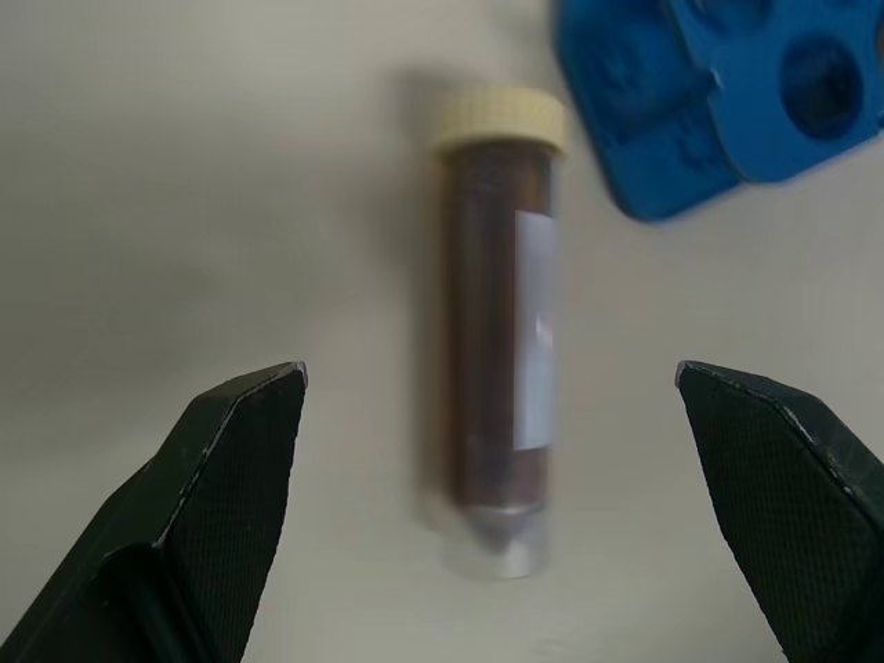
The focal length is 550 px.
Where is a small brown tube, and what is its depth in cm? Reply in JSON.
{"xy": [499, 145], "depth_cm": 13.8}
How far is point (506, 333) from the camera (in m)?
0.138
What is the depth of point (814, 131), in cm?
14.0
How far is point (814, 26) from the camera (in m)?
0.140
